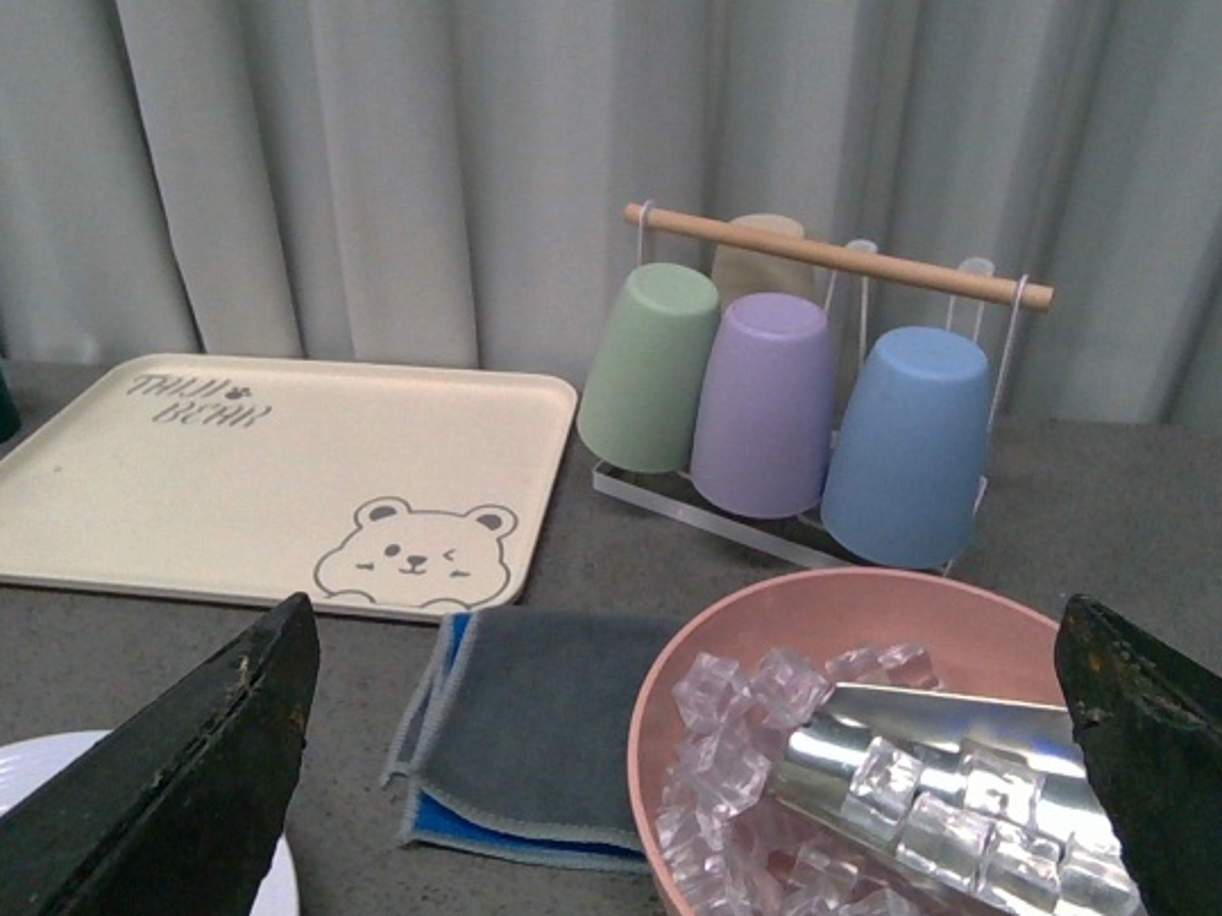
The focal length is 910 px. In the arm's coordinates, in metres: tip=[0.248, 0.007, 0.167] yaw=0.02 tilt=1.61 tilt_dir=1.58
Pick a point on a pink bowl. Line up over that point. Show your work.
Pink bowl: pixel (989, 645)
Where the gripper would land: below the image
Gap right in the image ~ 0.151 m
Gap up in the image ~ 0.207 m
Image right, in the arm's axes = (cos(yaw), sin(yaw)) = (cos(0.02), sin(0.02)) = (1.000, 0.020)
Image up, in the arm's axes = (-sin(yaw), cos(yaw)) = (-0.020, 1.000)
Move = gap right * image right + gap up * image up = 0.151 * (1.000, 0.020) + 0.207 * (-0.020, 1.000) = (0.147, 0.210) m
Target = tip + move = (0.248, 0.007) + (0.147, 0.210) = (0.395, 0.217) m
Distance to move = sqrt(0.147**2 + 0.210**2) = 0.256 m
Lined up before the move (within 0.02 m)? 0.256 >= 0.02, so no
